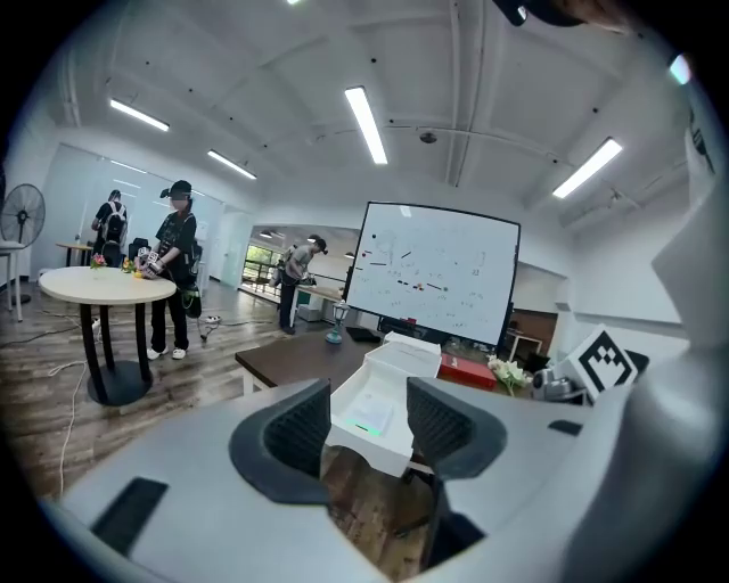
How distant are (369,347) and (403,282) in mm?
605

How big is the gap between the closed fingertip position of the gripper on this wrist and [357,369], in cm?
48.3

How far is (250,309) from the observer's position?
3096 millimetres

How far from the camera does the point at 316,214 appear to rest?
3704 millimetres

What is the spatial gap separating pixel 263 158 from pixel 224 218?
2226 mm

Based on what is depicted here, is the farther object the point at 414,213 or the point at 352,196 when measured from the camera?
the point at 352,196

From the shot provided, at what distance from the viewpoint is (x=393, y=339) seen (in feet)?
2.36

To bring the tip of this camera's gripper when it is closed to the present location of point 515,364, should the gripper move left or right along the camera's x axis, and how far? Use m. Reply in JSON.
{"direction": "right", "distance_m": 0.668}

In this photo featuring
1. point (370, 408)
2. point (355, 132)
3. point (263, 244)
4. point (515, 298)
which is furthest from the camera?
point (263, 244)

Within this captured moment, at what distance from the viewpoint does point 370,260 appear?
1314mm

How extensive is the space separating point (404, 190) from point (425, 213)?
248.0 cm

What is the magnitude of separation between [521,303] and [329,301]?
14.457ft

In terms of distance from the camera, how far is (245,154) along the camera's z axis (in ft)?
9.92

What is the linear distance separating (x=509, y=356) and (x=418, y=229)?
421.3cm

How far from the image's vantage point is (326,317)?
359.9 cm

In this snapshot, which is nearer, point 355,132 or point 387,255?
point 387,255

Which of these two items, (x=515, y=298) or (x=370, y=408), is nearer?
(x=370, y=408)

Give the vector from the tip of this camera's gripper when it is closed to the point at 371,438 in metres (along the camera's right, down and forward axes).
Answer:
(0.000, 0.166, 0.099)

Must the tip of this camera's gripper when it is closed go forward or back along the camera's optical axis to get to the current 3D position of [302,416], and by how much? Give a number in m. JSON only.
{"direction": "back", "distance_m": 0.045}

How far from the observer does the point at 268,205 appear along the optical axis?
13.599ft

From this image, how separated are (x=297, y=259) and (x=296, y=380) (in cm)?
244.7

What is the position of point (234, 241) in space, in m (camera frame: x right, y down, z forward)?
(-3.968, -1.489, 4.303)

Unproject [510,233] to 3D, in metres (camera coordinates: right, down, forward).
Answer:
(1.016, -0.406, 0.968)

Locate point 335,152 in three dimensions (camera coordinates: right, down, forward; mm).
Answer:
(-646, -2905, 2965)

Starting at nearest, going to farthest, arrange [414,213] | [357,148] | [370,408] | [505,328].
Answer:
1. [370,408]
2. [505,328]
3. [414,213]
4. [357,148]

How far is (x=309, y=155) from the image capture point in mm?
3152

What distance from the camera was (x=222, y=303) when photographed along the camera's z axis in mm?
2884
